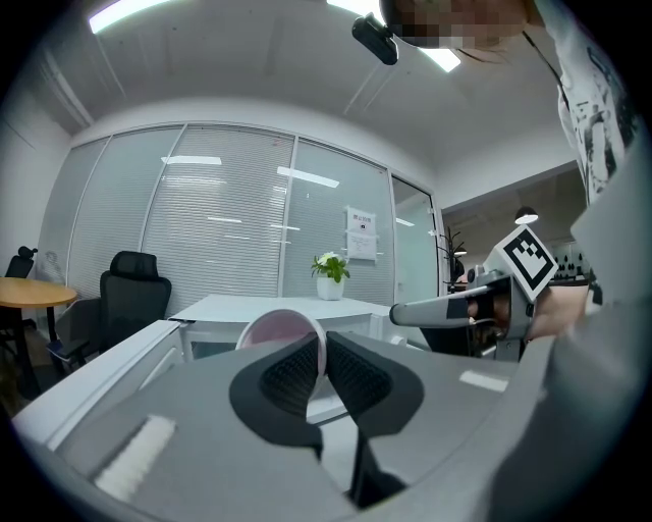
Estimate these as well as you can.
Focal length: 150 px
[request] More than 30 cm between the camera and the cup @ x=274, y=329?
[reply] no
[request] Is the spot at pixel x=446, y=230 nearer the camera than the spot at pixel x=232, y=218, or is it the reverse?
[reply] the spot at pixel x=232, y=218
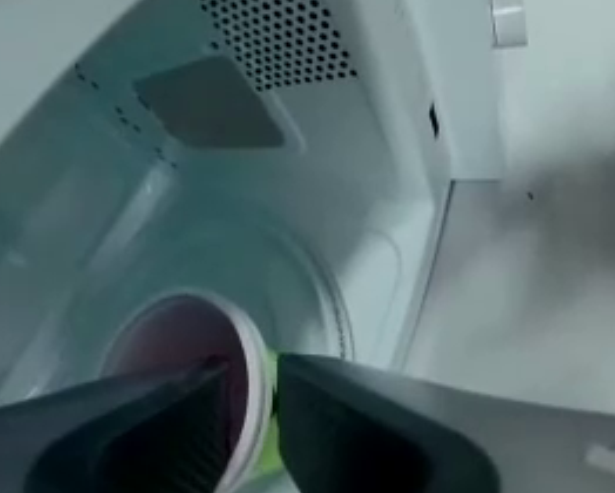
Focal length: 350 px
[request] More than 40 cm between the camera and the spot at pixel x=303, y=240?
[reply] no
[request] Is the spot at pixel x=505, y=73 nearer the camera than the spot at pixel x=379, y=172, or is it the reverse?
[reply] the spot at pixel x=379, y=172
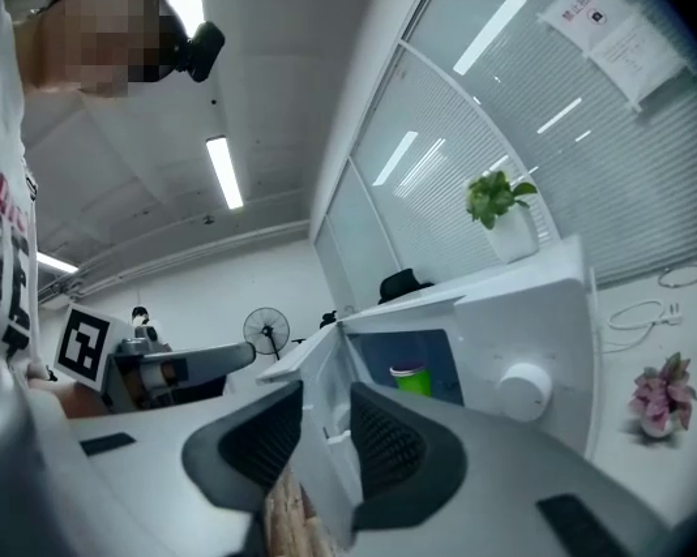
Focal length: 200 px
[request] More than 50 cm between the camera and the cup @ x=410, y=380?
[reply] no
[request] Is the spot at pixel x=315, y=277 nearer the camera than the spot at pixel x=349, y=208, or is it the reverse?
[reply] the spot at pixel x=349, y=208
